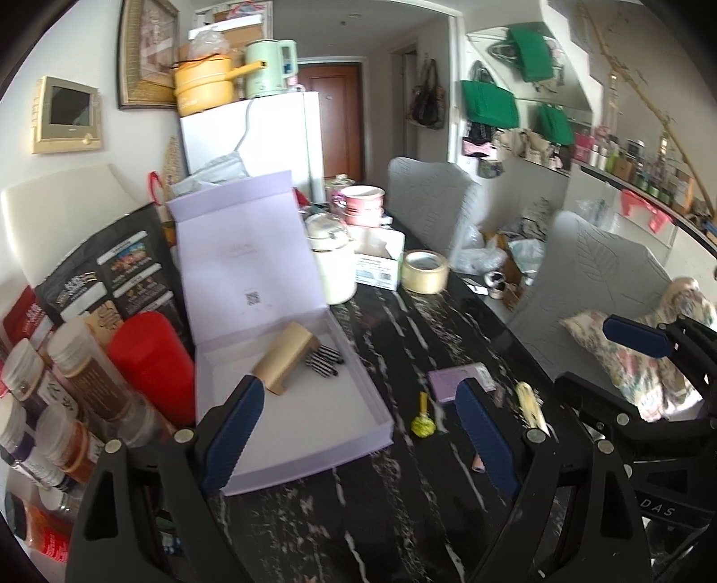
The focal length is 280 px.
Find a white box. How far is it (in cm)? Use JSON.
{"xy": [379, 250], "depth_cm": 54.3}
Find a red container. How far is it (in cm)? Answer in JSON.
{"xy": [145, 349], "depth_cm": 24.6}
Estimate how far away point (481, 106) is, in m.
1.31
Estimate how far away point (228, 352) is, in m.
0.40
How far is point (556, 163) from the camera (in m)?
1.74
